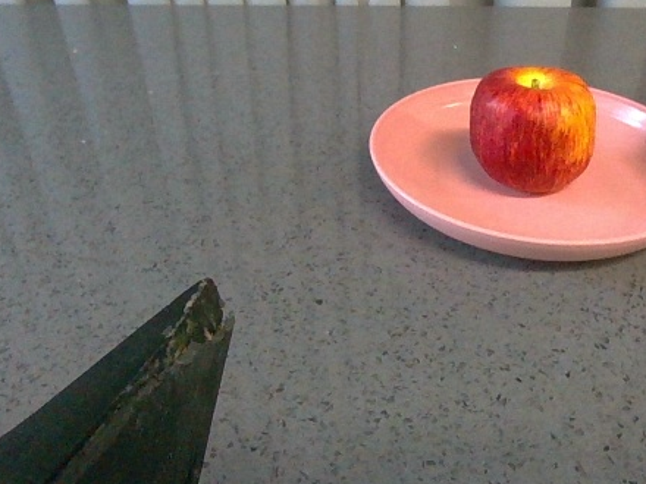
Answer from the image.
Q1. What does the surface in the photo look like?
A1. It is a smooth gray surface covered in small dark and light speckles.

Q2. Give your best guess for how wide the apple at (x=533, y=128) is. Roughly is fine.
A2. roughly 0.07 m

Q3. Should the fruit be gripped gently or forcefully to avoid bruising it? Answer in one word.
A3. Gently

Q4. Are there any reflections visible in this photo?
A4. Yes, the surface shows faint vertical streaks of reflected light toward the back.

